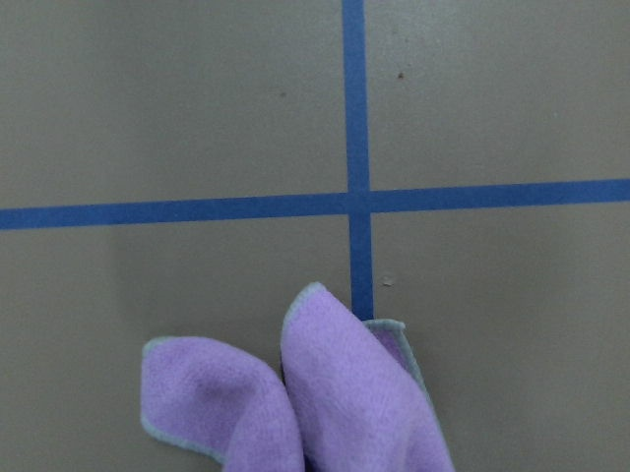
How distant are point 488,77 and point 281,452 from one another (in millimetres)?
179

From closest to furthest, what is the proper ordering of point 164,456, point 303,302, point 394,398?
point 394,398 < point 303,302 < point 164,456

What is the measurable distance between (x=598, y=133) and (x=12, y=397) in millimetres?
298

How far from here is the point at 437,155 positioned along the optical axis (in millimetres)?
206

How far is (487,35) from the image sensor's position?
0.670 feet

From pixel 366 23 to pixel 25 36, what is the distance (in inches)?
6.41

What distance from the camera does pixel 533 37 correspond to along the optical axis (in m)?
0.20

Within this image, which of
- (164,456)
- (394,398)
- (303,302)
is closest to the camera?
(394,398)

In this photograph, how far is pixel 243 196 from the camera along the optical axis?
8.29 inches

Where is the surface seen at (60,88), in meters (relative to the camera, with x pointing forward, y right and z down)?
(0.216, -0.121, -0.069)

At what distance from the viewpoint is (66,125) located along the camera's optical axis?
0.707 ft

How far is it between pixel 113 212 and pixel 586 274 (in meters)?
0.22

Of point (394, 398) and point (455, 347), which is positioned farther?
point (455, 347)

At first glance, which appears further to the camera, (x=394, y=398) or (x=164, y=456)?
(x=164, y=456)

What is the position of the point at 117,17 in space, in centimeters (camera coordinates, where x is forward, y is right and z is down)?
(21.4, -9.4, -10.3)

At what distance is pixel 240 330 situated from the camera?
0.21 m

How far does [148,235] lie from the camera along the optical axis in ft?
0.70

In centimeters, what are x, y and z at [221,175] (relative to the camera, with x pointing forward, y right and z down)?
(21.1, -4.4, -2.7)

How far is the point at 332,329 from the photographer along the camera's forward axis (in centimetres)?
17.9

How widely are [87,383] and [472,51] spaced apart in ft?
0.77

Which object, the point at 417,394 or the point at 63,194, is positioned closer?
the point at 417,394

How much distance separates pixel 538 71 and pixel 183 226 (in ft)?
0.58

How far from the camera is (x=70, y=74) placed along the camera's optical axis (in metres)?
0.21
